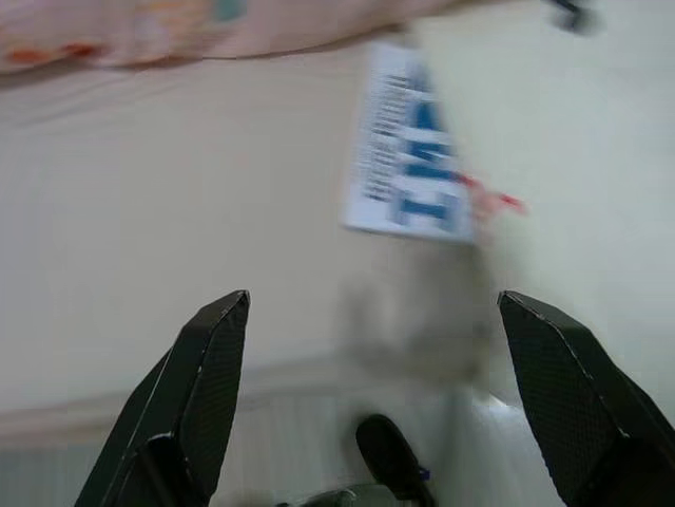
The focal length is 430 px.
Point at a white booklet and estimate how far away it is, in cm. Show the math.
Position in the image: (412, 158)
Edge pixels: (407, 236), (427, 70)
Size in the image = sqrt((427 - 407)**2 + (236 - 70)**2) = 167 px
Physical size ~ 12.0 cm
Depth = focal length * physical size / size in the image = 430 * 12.0 / 167 = 30.9 cm
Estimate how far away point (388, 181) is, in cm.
28.8
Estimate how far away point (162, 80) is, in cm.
35.2
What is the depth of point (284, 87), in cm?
32.7
